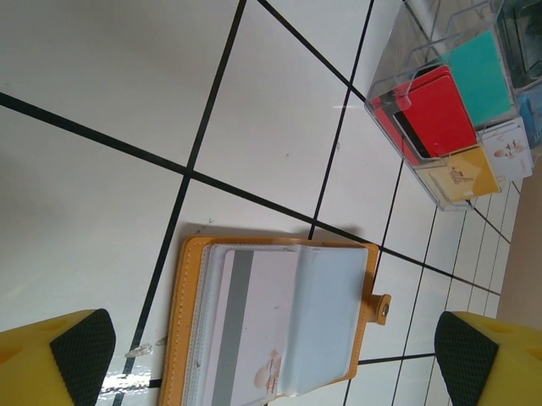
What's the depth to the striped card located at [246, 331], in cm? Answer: 18 centimetres
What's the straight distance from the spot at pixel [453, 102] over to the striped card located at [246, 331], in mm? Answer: 213 millimetres
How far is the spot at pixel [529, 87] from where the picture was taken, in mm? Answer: 271 millimetres
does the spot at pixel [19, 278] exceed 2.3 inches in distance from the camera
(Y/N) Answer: Y
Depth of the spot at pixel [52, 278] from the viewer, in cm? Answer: 12 centimetres
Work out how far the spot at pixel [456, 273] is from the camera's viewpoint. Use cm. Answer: 44 centimetres
